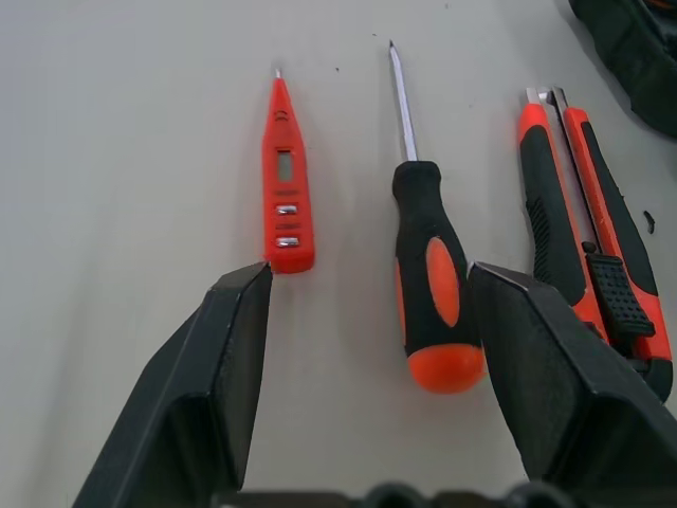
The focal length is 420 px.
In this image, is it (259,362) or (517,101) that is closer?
(259,362)

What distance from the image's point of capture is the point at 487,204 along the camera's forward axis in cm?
15.9

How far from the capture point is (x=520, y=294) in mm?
77

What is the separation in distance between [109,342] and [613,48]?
0.252m

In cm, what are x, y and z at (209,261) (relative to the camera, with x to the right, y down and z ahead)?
(-4.1, 0.2, 13.9)

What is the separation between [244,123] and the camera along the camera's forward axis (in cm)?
17.3

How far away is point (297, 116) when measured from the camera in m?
0.177

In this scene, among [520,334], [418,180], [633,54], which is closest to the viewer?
[520,334]

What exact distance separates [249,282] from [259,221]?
67 mm

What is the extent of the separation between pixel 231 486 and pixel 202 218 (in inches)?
3.89

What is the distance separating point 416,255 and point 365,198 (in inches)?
1.29

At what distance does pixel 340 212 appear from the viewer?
0.496 feet

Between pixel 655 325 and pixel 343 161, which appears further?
pixel 343 161

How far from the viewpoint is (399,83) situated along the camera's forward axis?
7.65 inches

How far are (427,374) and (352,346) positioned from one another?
0.077ft

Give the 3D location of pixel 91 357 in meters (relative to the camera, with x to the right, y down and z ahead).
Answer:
(-0.072, 0.030, 0.124)

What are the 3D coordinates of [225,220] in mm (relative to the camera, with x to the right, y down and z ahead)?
(-38, -12, 147)

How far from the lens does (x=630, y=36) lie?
195 mm

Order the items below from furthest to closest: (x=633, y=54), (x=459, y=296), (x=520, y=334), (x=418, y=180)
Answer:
1. (x=633, y=54)
2. (x=418, y=180)
3. (x=459, y=296)
4. (x=520, y=334)

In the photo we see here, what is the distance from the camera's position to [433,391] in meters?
0.115

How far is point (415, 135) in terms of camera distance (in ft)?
0.577

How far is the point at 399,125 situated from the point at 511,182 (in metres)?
0.052

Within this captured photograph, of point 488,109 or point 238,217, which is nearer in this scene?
point 238,217
